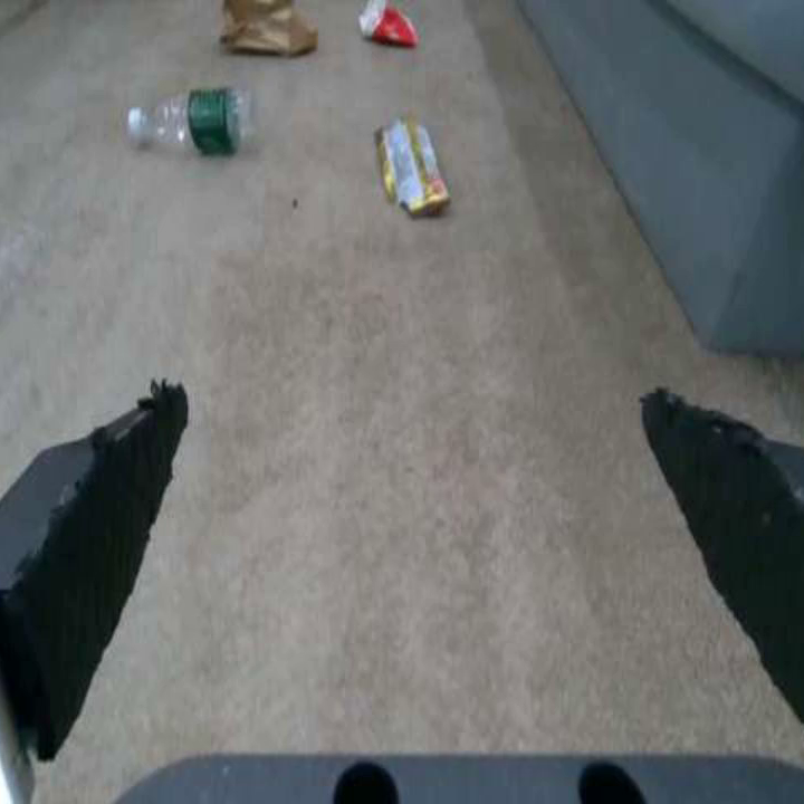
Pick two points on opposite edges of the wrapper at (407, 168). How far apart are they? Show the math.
Real size ≈ 7.2 cm
Opposite edges: (382, 177), (436, 159)
Apparent size = √((436 − 382)² + (177 − 159)²) = 57 px
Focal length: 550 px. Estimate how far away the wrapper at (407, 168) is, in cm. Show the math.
Distance from the camera = focal length × real size ÷ apparent size = 550 × 7.2 ÷ 57 = 69.5 cm
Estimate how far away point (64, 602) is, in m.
0.073
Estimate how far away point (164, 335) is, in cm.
53.5
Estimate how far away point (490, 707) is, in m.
0.332
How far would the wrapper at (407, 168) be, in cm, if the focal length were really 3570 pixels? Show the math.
Distance from the camera = focal length × real size ÷ apparent size = 3570 × 7.2 ÷ 57 = 450.9 cm
